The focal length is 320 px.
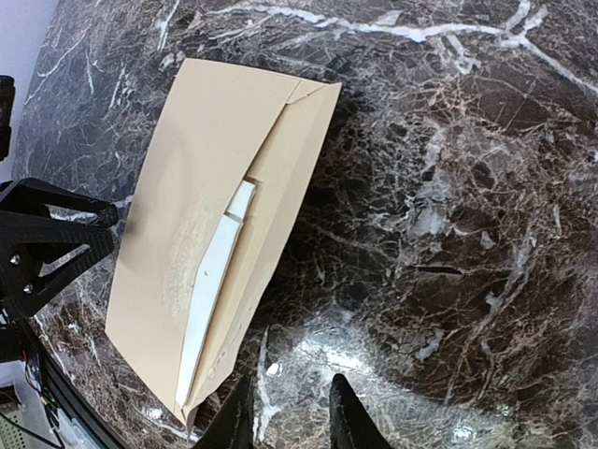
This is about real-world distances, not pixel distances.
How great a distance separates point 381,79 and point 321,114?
0.103 ft

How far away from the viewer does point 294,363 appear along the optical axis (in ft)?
0.470

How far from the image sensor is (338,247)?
13.5cm

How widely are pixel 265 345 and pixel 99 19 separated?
39.1 cm

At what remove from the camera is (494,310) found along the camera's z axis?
102mm

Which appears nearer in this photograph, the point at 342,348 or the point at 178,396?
the point at 342,348

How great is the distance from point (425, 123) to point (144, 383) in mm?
244

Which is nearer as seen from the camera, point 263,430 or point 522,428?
point 522,428

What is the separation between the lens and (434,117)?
4.56 inches

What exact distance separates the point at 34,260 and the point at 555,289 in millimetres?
301

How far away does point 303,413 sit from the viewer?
0.140 metres

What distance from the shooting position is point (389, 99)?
0.409 feet

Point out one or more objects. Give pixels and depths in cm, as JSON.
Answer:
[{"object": "letter", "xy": [210, 281], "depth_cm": 16.2}]

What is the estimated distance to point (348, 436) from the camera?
0.062m

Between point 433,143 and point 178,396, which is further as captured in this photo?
point 178,396

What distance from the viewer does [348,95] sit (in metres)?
0.134

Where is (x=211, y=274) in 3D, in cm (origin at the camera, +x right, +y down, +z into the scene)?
(-4.1, 2.5, 16.1)

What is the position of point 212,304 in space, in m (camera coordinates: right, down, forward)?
(-0.041, 0.041, 0.161)
